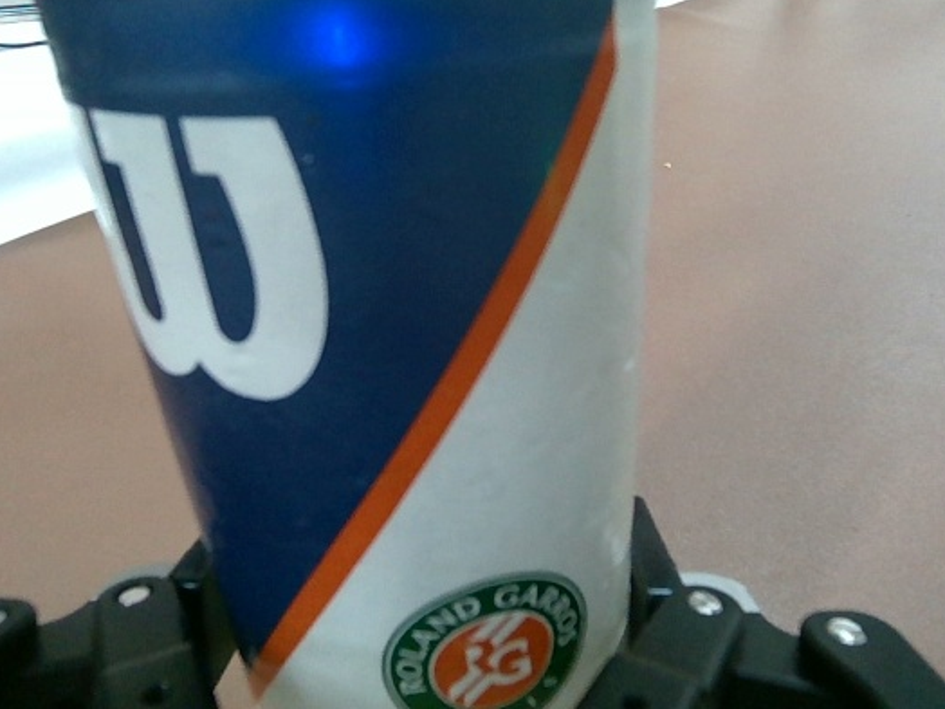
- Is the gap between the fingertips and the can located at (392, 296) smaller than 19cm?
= yes
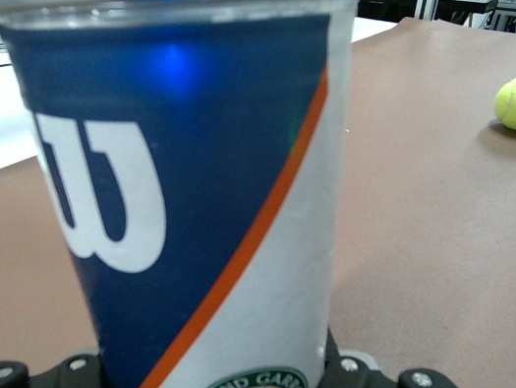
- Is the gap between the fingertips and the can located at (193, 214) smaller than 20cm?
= yes
